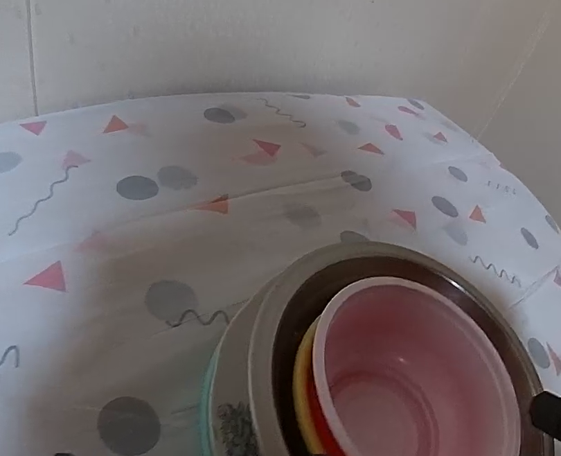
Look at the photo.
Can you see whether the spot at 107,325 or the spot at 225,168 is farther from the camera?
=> The spot at 225,168.
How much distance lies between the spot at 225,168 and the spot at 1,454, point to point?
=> 27.0 centimeters.
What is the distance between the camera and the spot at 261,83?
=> 51.3 centimeters.
